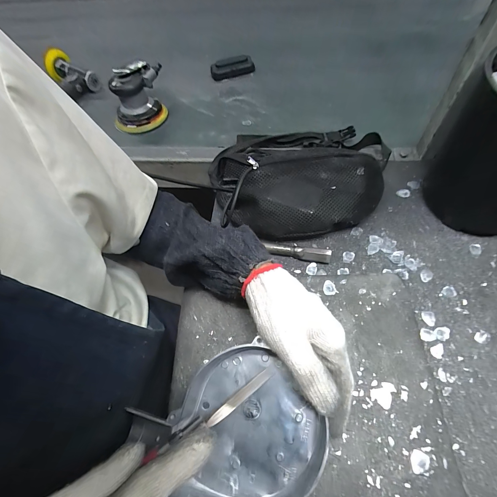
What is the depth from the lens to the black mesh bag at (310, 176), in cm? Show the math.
Edges: (208, 173), (389, 158)
Real size across the view ≈ 29.0 cm
Size in pixels = √((389 − 208)² + (173 − 158)²) = 182 px
Focal length ≈ 250 px
Distance from the camera = focal length × real size / size in pixels = 250 × 29.0 / 182 = 39.8 cm
